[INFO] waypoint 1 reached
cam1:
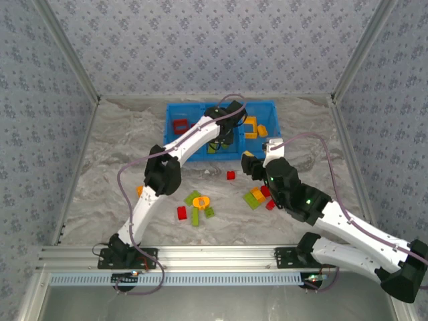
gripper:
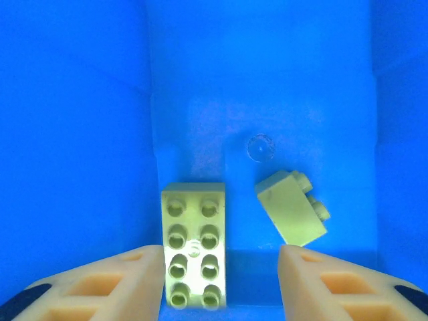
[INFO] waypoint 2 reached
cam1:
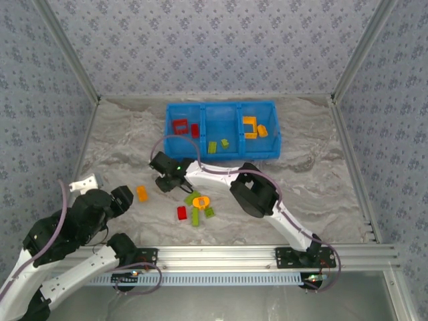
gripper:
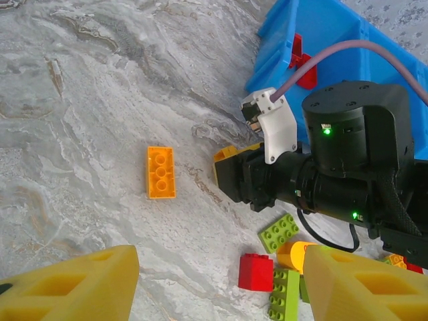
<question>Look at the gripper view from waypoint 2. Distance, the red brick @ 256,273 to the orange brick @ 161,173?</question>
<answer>0.169 m.</answer>
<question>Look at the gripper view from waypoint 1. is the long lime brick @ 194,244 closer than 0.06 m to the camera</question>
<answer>No.</answer>
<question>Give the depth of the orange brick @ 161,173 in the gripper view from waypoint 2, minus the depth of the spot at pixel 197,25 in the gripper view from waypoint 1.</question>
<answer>0.167 m.</answer>
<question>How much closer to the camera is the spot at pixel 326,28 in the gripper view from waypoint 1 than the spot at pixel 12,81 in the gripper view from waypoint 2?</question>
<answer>0.154 m.</answer>
